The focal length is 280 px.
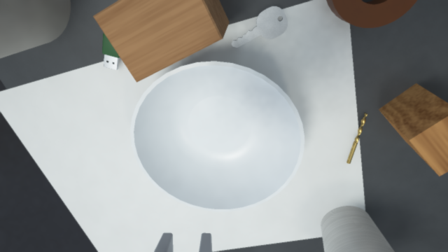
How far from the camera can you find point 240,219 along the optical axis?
33.5 centimetres

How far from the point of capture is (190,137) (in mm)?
282

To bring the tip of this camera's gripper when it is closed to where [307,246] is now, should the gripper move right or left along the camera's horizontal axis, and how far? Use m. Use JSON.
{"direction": "right", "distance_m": 0.121}

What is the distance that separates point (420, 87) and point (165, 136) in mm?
228

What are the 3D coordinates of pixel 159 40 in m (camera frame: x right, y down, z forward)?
(-0.039, -0.052, 0.171)

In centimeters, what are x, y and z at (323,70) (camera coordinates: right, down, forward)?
(8.7, -4.8, 24.6)

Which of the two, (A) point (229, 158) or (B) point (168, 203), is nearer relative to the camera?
(A) point (229, 158)

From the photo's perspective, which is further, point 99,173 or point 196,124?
point 99,173

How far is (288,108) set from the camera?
0.225 metres

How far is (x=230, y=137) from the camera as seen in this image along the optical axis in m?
0.279

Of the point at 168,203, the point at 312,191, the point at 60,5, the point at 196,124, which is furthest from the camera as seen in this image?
the point at 168,203

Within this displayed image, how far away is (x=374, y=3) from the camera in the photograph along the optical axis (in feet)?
0.671

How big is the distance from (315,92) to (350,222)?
0.464 ft

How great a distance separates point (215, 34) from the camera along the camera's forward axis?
0.167 meters

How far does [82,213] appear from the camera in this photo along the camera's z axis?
0.350 metres

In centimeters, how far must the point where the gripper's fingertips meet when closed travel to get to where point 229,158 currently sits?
15.2

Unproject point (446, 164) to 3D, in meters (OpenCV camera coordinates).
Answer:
(0.171, 0.030, 0.217)

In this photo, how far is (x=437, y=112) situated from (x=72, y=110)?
31.8 cm

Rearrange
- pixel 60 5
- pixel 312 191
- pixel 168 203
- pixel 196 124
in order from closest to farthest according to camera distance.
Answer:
pixel 60 5 < pixel 196 124 < pixel 312 191 < pixel 168 203

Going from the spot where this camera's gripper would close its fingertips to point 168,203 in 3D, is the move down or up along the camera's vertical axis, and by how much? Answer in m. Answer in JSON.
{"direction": "down", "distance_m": 0.029}

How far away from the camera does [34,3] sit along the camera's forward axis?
194 mm

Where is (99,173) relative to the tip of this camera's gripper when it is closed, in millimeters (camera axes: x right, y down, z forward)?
(-122, -10, 176)

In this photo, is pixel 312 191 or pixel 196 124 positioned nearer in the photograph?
pixel 196 124

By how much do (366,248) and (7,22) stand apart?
32.7cm

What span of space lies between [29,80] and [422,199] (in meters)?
0.419

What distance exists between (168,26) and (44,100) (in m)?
0.186

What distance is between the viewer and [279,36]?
9.14 inches
